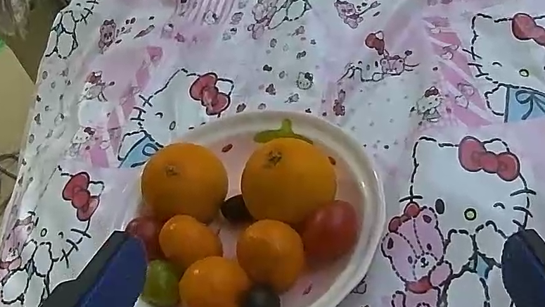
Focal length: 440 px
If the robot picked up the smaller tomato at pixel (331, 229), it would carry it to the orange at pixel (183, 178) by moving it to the left in the frame.
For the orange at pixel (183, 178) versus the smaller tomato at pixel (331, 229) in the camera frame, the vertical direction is up.
